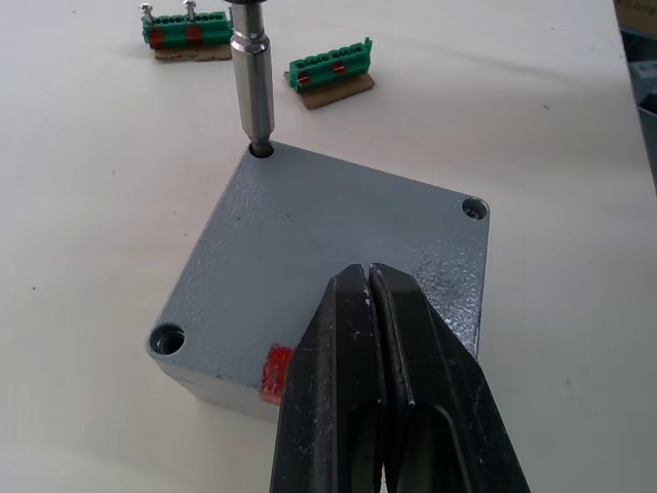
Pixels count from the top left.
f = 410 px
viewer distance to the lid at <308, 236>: 0.11 metres
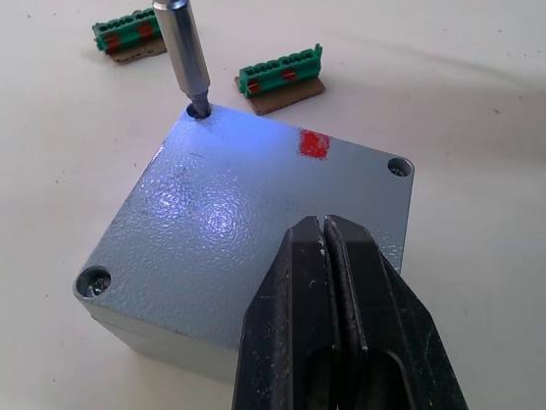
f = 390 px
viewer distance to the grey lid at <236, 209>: 0.11 metres
